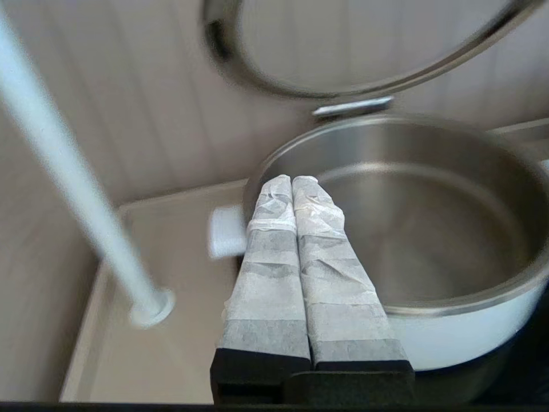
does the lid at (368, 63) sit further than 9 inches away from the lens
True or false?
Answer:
true
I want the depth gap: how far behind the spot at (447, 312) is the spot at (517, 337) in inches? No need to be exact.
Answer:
4
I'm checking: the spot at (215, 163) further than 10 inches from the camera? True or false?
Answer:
true
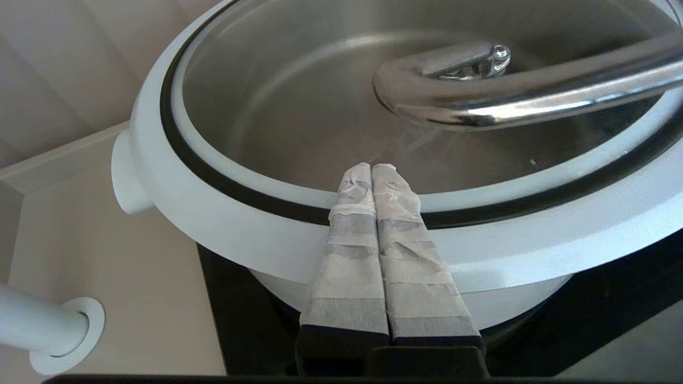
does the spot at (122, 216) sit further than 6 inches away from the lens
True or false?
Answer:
true
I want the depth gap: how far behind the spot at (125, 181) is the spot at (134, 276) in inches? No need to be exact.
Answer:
3
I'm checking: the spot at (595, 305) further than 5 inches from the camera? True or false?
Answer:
true
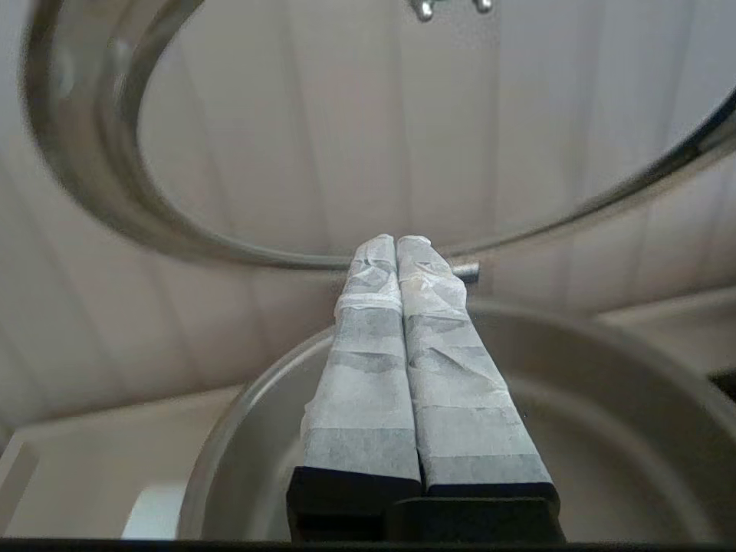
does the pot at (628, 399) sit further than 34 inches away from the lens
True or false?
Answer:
false
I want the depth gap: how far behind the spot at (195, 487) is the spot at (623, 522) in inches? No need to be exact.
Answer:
2
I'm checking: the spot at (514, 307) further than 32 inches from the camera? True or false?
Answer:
false
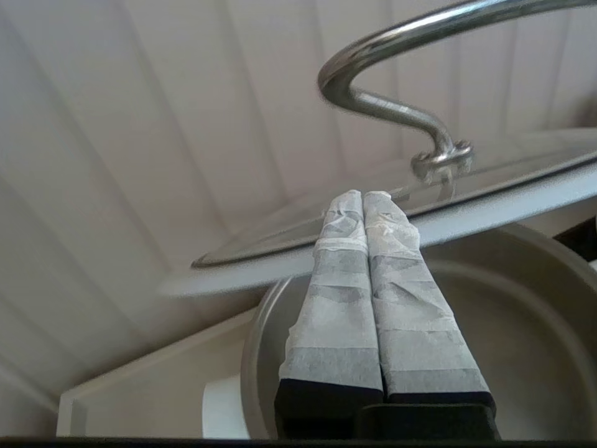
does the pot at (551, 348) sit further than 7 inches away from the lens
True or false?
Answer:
true
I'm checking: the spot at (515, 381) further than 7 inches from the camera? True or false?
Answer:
true
